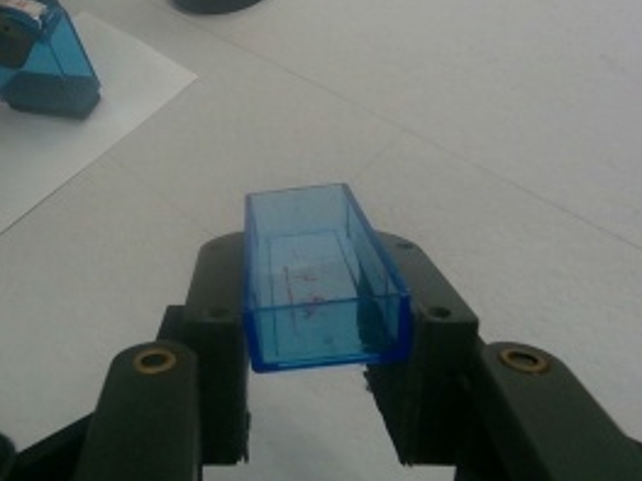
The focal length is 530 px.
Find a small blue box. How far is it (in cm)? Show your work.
Pixel: (52, 86)
Edge pixels: (31, 110), (54, 3)
Apparent size = √((54 - 31)² + (110 - 3)²) = 109 px
Actual size ≈ 5.4 cm
Distance = focal length × actual size / apparent size = 530 × 5.4 / 109 = 26.3 cm
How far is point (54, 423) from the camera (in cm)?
18.2
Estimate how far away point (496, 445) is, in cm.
6.3
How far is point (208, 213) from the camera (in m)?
0.221
